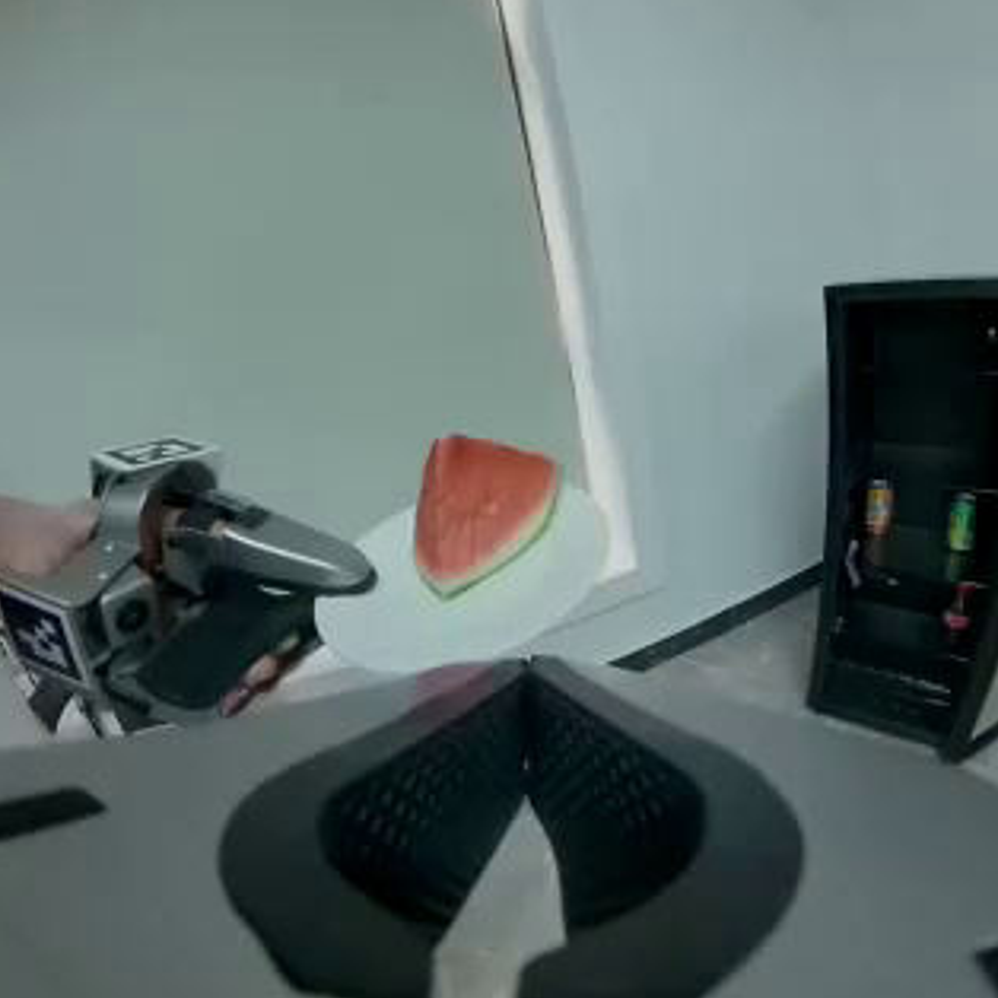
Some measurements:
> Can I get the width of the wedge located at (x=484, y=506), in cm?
It's about 6 cm across.
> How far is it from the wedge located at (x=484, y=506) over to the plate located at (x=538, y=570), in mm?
Approximately 40 mm.
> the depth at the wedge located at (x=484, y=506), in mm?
I'd estimate 226 mm.
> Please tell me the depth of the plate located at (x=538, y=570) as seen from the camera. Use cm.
21 cm or so.
